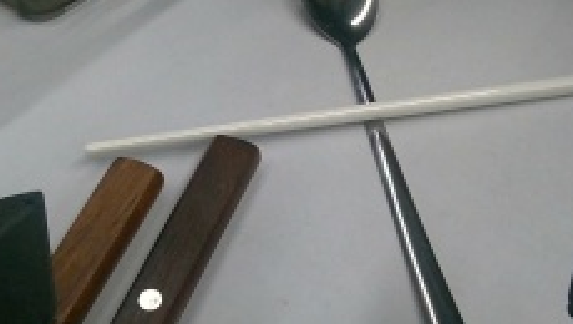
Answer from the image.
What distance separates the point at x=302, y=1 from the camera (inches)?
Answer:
9.2 in
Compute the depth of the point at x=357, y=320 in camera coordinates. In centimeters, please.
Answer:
14.8 cm
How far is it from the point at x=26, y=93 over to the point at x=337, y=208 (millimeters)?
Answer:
115 mm
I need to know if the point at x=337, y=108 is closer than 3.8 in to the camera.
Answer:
no
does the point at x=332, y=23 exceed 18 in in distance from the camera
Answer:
no
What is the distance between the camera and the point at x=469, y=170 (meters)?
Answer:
0.191 m
